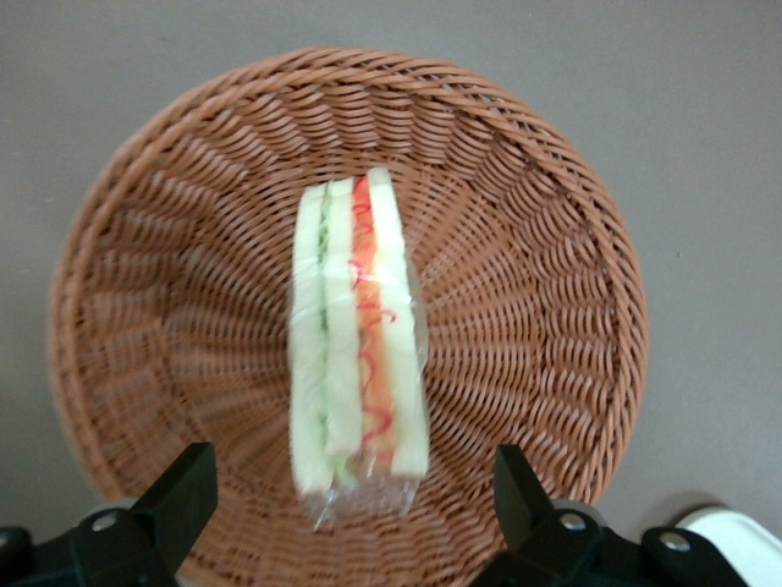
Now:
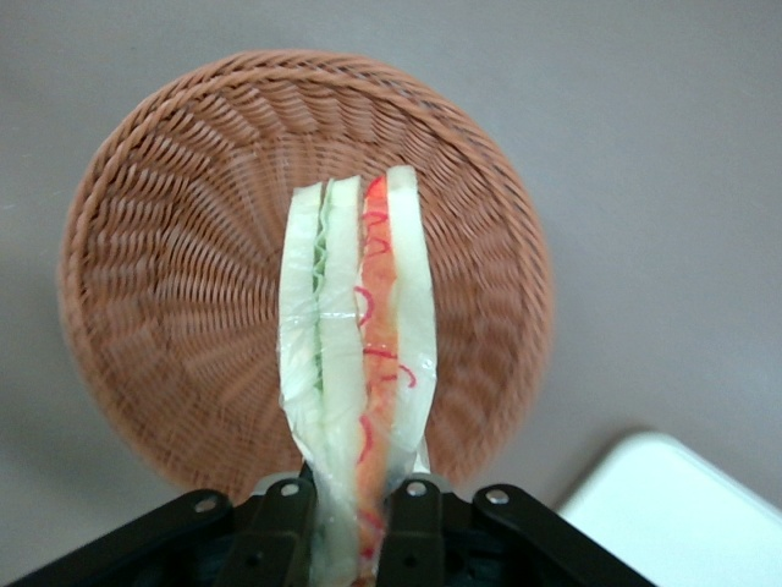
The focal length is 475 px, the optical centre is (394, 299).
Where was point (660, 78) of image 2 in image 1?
[752, 116]
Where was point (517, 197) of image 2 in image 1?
[618, 237]
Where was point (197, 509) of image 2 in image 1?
on the gripper
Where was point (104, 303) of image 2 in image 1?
[104, 337]
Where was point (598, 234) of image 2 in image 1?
[675, 281]
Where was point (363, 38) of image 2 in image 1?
[432, 48]
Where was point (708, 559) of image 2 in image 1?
out of view
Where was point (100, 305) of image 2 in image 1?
[99, 338]
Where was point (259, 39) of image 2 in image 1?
[313, 40]
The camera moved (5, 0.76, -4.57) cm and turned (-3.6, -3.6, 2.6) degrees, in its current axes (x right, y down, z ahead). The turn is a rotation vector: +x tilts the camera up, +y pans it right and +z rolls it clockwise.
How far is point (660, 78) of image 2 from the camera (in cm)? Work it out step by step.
Same point in image 1: (752, 116)
Lens distortion: small
With the camera's turn undone = (752, 116) rotated by (3.6, 3.6, -2.6) degrees = (802, 52)
Parallax in x = 802 - 660 = 142 px
Pixels from centre = 802 - 394 = 408 px
Depth = (focal length · move right - pixels from centre · move ahead) / parallax = (475 · 5 - 408 · (-4.57)) / 142 = (2375 - (-1864.56)) / 142 = 4239.56 / 142 = 29.9 cm
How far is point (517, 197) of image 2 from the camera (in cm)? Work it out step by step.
Same point in image 1: (618, 237)
Lens distortion: small
With the camera's turn undone = (618, 237) rotated by (3.6, 3.6, -2.6) degrees = (655, 193)
Parallax in x = 655 - 517 = 138 px
Pixels from centre = 655 - 394 = 261 px
Depth = (focal length · move right - pixels from centre · move ahead) / parallax = (475 · 5 - 261 · (-4.57)) / 138 = (2375 - (-1192.77)) / 138 = 3567.77 / 138 = 25.9 cm
